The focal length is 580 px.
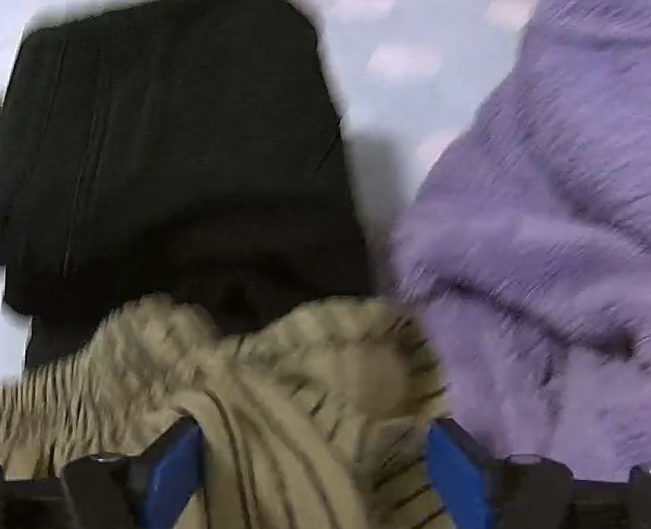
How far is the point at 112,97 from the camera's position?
328mm

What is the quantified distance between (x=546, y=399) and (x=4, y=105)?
1.171 ft

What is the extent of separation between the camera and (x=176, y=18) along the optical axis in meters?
0.347

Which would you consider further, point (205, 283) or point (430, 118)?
point (430, 118)

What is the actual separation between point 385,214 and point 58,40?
26.9 centimetres

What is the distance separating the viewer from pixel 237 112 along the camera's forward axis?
0.331m

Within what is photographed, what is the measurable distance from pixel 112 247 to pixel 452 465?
0.237m

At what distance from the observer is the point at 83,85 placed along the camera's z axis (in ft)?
1.073

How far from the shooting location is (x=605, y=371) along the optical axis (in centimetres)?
23.1

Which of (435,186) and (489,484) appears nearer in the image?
(489,484)

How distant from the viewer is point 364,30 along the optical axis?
0.615 metres

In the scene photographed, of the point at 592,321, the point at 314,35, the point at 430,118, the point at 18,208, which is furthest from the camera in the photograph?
the point at 430,118

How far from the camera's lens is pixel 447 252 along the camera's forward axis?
327 millimetres

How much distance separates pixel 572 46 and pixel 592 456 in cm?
23.3

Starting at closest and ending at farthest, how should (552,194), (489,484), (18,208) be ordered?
(489,484) < (18,208) < (552,194)

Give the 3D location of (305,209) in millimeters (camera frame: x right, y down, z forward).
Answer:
(-11, -30, 315)

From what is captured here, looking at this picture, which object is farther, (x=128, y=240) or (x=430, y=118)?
(x=430, y=118)

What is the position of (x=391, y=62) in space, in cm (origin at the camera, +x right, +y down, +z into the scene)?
(6.7, -20.6, 57.1)

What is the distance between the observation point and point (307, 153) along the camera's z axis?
1.073 feet

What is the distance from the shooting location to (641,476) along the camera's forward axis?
82 mm

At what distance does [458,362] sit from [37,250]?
0.757ft

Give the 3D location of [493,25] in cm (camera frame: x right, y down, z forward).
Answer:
(19.1, -27.5, 61.0)

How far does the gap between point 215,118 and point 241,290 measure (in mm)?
101
